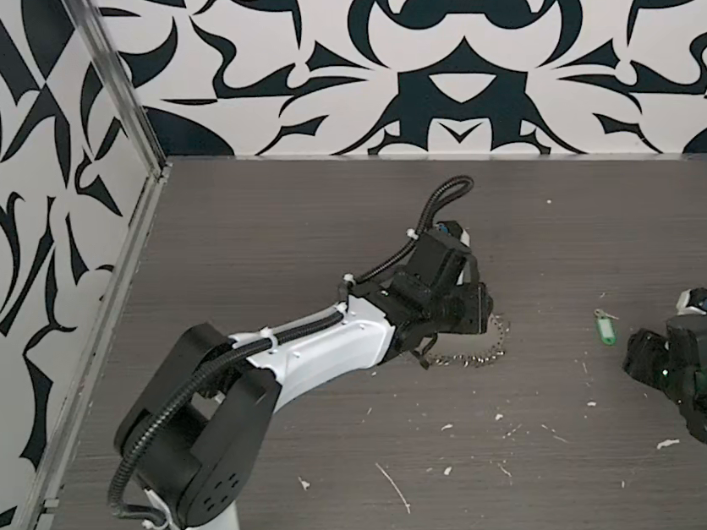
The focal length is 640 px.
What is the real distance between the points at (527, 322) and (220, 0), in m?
0.711
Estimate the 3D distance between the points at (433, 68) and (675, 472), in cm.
74.8
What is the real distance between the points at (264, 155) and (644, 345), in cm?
81.8
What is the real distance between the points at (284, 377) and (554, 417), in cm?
51.0
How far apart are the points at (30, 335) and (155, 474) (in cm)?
57.6
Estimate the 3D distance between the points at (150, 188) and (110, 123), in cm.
16.4
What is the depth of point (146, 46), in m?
1.084
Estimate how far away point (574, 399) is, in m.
0.930
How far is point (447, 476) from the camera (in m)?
0.863
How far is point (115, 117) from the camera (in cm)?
115.7
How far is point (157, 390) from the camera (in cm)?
49.6
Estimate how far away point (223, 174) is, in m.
1.267
